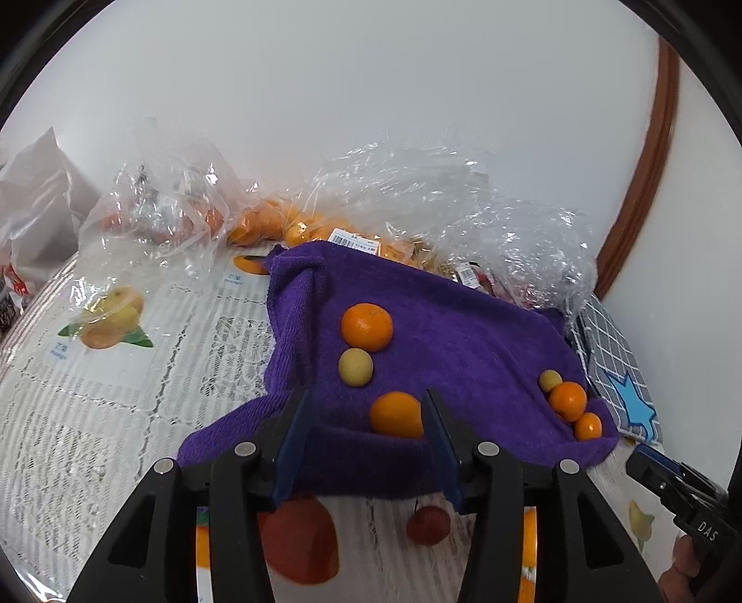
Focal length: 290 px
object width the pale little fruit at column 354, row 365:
2 centimetres.
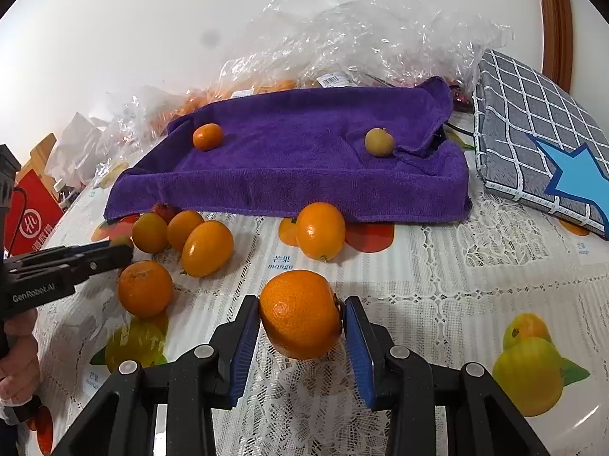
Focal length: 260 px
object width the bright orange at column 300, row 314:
3 centimetres.
